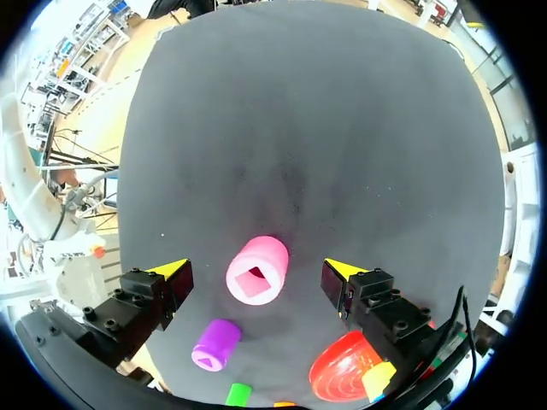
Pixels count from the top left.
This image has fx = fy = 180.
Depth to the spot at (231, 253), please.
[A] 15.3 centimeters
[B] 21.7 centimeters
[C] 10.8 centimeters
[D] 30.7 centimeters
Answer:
A
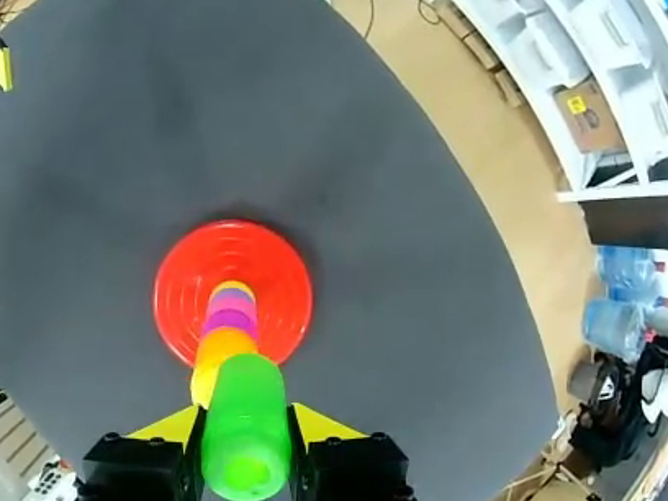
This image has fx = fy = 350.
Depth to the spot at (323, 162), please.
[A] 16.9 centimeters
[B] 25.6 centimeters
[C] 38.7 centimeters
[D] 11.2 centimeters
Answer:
C
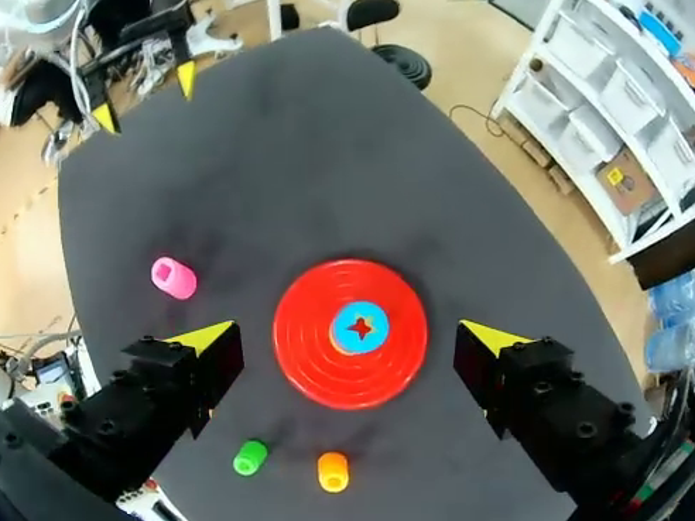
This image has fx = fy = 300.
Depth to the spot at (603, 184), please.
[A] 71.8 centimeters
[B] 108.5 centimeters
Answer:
B
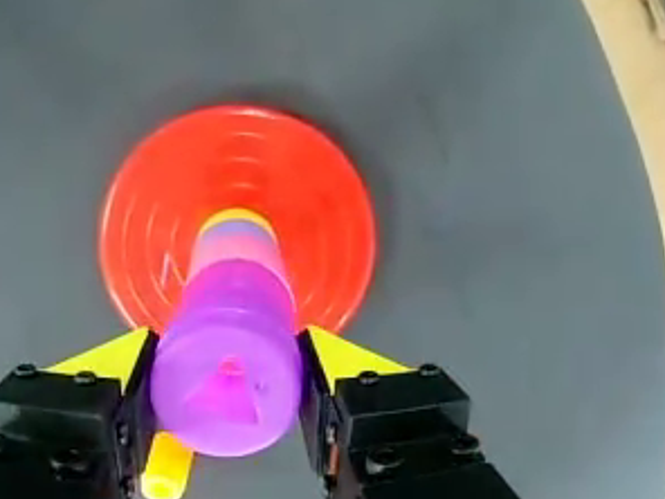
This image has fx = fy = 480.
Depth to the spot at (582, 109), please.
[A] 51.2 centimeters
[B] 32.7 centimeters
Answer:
B
